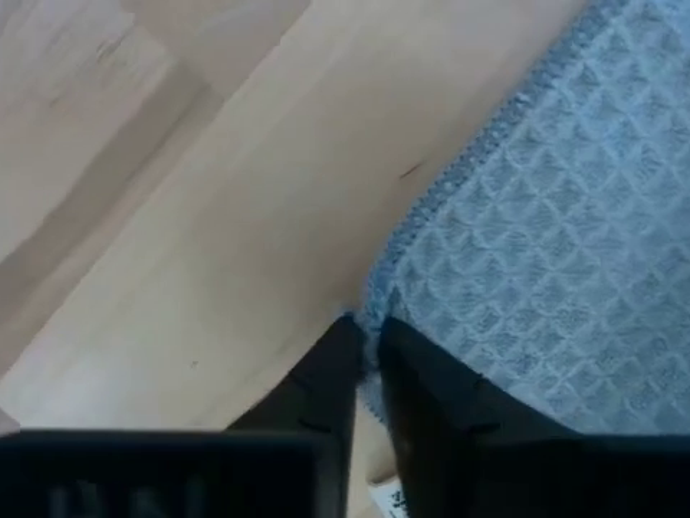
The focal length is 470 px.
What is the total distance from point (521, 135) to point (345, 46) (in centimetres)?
3.7

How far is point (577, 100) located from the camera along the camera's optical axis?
3.40 inches

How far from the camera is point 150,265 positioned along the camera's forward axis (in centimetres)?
10.5

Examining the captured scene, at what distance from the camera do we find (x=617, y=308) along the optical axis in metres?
0.096

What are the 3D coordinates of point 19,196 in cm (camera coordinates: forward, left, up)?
(10.1, 7.4, 1.4)

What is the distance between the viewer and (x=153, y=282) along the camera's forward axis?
0.106m

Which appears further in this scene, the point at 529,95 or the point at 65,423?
the point at 65,423

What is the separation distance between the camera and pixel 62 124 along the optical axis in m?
0.096

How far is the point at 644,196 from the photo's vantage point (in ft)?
0.297

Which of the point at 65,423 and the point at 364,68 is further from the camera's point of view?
the point at 65,423

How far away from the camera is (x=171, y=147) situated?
9.6 centimetres

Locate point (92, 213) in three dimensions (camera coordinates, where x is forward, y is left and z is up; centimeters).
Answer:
(10.2, 5.7, 1.0)

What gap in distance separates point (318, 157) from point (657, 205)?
0.066 metres

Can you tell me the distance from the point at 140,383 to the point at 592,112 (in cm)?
11.6

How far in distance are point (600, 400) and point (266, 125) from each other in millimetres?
91

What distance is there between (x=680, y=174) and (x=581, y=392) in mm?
47

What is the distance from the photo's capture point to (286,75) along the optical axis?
0.092 metres

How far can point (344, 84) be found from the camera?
9.2cm

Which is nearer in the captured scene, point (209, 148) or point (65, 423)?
point (209, 148)

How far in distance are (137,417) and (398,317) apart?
73 mm

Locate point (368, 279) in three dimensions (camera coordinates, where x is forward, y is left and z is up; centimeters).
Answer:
(10.2, -0.5, -0.5)
